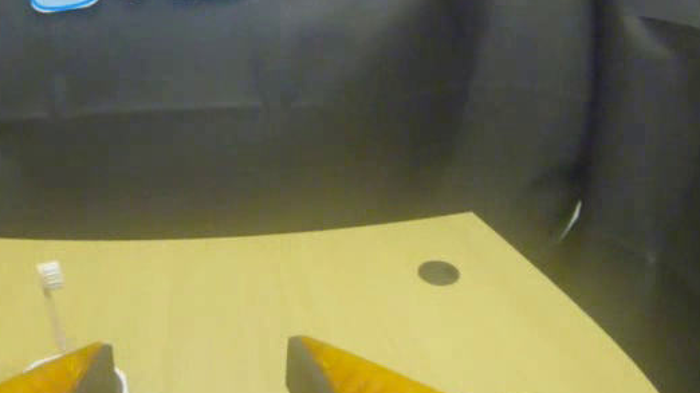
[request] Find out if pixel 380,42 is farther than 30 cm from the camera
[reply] yes
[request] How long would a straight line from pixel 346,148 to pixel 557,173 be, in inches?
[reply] 16.8 in
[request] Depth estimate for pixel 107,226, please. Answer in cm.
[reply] 62.6 cm
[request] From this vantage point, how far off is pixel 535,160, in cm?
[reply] 74.0 cm
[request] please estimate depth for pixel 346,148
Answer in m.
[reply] 0.662 m
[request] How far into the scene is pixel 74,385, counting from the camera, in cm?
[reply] 9.9 cm
